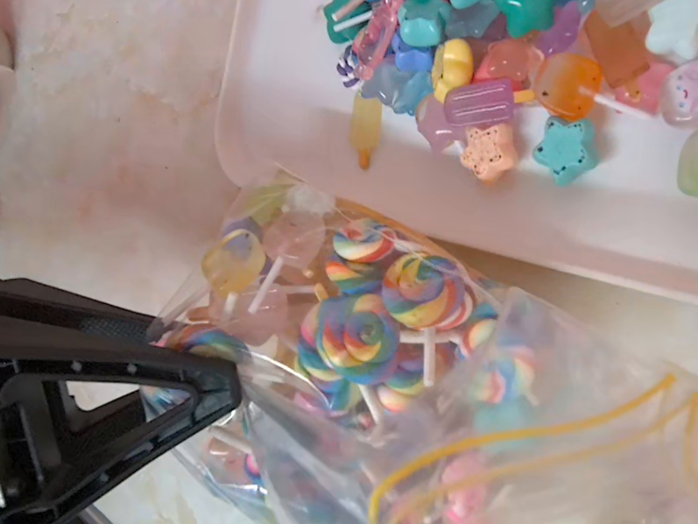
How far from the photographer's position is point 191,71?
0.367 meters

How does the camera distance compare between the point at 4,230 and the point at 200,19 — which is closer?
the point at 200,19

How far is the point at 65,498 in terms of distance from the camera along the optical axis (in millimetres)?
176

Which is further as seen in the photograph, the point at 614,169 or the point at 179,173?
the point at 179,173

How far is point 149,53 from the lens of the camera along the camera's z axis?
1.300 feet

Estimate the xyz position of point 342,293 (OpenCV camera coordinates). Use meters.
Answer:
(-0.001, 0.009, 0.183)

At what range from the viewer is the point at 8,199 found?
51.3cm

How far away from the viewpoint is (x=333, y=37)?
11.07 inches

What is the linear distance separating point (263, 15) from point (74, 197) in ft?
0.688

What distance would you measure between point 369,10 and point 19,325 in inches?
7.26

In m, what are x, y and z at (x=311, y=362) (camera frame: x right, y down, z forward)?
(-0.010, 0.027, 0.175)

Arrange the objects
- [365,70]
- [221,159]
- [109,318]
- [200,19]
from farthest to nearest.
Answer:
1. [200,19]
2. [221,159]
3. [365,70]
4. [109,318]

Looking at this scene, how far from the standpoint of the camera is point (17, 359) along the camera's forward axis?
163mm

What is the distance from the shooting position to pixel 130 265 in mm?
396

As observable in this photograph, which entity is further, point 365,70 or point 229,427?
point 365,70

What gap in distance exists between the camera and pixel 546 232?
0.220m

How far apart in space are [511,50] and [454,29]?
0.024 metres

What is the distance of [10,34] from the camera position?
53.2cm

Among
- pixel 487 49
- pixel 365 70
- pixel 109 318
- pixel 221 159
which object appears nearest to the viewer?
pixel 109 318

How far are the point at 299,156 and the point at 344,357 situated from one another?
154 millimetres

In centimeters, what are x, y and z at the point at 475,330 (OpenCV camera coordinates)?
(3.7, 1.8, 16.7)

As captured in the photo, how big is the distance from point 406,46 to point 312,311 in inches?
4.89

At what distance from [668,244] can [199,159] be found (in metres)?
0.261
